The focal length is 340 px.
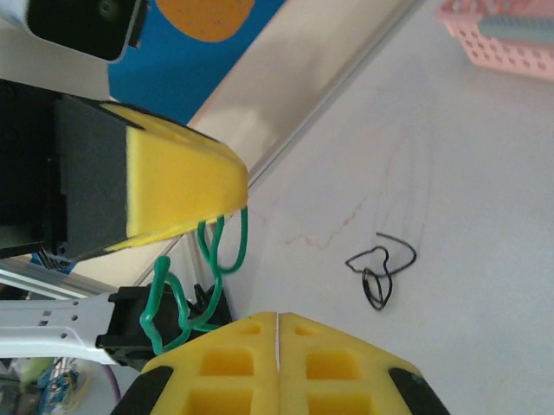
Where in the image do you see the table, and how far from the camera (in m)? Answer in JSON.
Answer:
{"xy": [381, 269], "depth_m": 0.339}

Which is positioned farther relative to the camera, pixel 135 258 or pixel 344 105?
pixel 135 258

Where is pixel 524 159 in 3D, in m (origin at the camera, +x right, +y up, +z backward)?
(0.216, 0.042, -0.292)

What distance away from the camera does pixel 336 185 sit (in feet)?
1.453

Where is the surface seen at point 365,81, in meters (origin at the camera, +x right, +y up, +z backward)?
(0.135, 0.188, -0.505)

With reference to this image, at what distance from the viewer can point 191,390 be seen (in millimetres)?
58

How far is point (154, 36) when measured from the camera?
503 mm

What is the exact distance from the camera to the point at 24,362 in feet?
9.097

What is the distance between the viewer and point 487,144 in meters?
0.322

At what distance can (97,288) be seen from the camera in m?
0.697

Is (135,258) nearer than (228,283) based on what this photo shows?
No

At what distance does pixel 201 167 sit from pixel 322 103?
51.3 centimetres

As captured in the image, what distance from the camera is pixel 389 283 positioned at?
0.325 metres

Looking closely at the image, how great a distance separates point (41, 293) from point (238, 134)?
47.7 cm

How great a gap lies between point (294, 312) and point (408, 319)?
0.135m

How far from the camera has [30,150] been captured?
125 millimetres

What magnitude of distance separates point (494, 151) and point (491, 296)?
13.7 cm

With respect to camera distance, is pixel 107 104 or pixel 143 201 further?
pixel 107 104
